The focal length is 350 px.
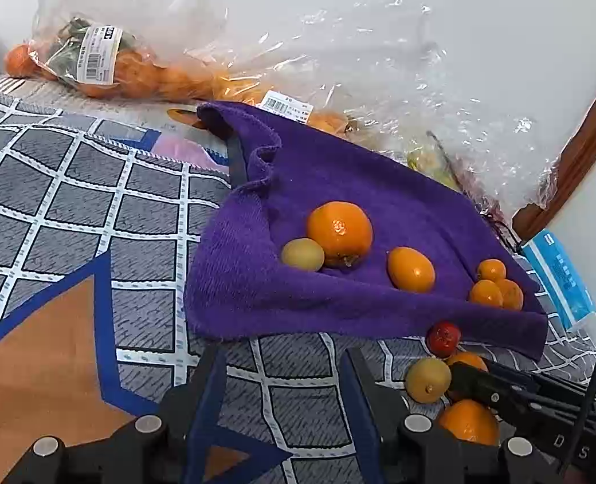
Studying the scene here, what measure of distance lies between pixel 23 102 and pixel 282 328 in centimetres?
27.1

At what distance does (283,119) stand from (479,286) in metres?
0.24

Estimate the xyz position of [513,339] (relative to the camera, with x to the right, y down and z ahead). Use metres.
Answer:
(0.204, 0.087, 0.278)

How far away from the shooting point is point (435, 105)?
0.43 metres

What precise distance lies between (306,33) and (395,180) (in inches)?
7.85

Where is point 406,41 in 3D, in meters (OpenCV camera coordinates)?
(0.134, -0.248, 0.369)

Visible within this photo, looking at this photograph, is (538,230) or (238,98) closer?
(238,98)

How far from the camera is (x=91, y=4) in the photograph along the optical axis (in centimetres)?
18.0

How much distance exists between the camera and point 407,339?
22.0 centimetres

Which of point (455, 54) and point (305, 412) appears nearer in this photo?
point (305, 412)

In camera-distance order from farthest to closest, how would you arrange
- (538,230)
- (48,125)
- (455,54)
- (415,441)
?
(538,230) → (455,54) → (48,125) → (415,441)

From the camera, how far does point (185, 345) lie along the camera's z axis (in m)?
0.14

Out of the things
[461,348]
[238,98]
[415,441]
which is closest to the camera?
[415,441]

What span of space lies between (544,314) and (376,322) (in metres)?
0.24

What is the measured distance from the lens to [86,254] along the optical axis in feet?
0.50

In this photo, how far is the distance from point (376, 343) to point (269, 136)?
0.16 m

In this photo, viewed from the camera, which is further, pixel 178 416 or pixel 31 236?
pixel 31 236

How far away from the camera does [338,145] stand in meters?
0.35

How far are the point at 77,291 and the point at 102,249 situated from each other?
1.27 inches

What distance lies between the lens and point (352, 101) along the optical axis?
41.7 centimetres

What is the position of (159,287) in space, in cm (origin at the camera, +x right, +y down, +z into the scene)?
(-6.5, 2.0, 15.4)

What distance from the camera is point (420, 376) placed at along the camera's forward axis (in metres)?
0.19

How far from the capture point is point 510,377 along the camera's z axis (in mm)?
195
